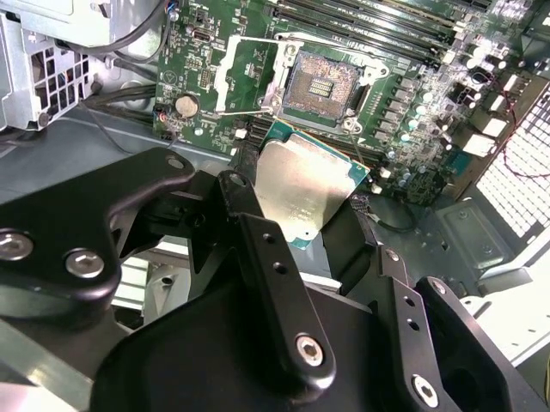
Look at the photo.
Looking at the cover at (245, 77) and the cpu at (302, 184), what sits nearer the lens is the cpu.
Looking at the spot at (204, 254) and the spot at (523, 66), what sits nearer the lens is the spot at (204, 254).
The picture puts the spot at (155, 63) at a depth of 0.310 meters.
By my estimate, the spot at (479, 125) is 0.300 meters from the camera.
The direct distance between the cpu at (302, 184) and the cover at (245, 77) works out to 0.193 meters.
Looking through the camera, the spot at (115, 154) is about 0.297 meters away.
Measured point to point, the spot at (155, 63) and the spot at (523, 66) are 0.318 meters apart.
